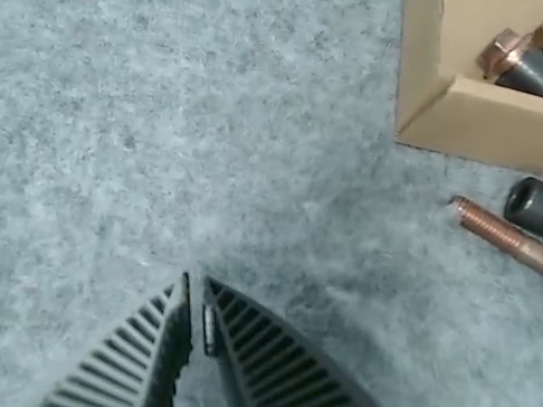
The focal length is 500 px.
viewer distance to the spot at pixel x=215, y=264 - 6.2 inches
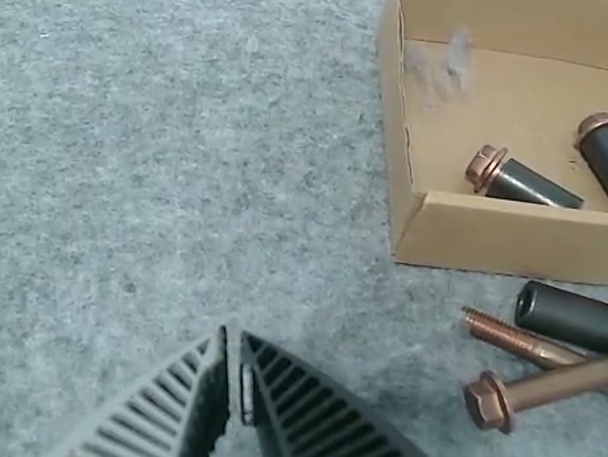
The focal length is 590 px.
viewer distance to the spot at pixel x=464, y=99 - 11.8 inches
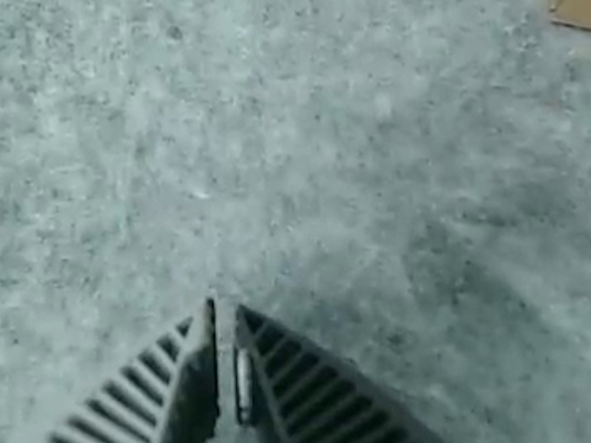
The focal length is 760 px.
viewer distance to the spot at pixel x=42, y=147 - 6.7 inches
